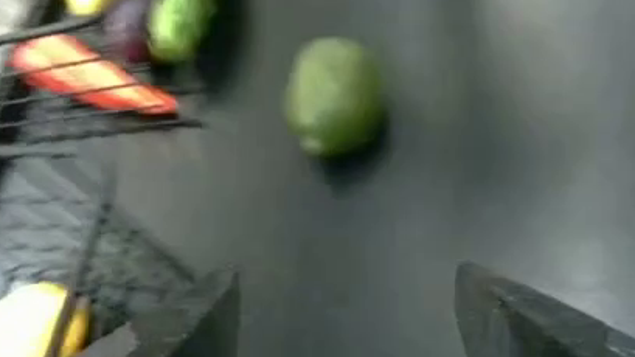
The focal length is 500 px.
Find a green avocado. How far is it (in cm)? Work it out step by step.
Pixel: (336, 110)
Edges: (286, 97), (381, 97)
Apparent span = 381 - 286 = 95 px
Actual span ~ 5.5 cm
Distance from the camera = focal length * actual span / apparent span = 500 * 5.5 / 95 = 28.9 cm
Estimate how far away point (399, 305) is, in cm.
25.3
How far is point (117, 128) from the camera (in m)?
0.376
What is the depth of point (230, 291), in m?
0.094
